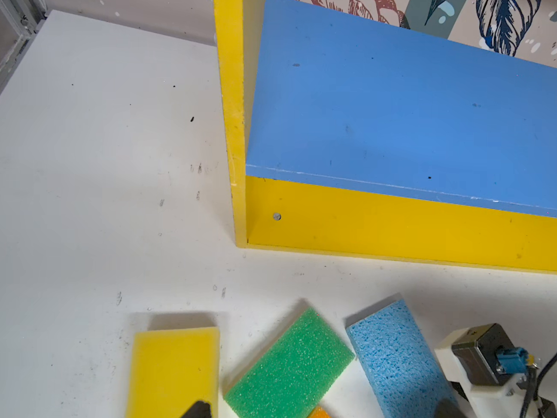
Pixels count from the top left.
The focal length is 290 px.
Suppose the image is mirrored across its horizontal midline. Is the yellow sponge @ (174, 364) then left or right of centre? left
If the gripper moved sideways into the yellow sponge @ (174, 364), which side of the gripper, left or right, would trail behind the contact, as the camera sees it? right
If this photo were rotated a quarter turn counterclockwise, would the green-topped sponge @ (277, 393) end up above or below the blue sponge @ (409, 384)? below
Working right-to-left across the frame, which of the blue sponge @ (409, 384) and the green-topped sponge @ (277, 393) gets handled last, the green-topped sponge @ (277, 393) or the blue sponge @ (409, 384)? the green-topped sponge
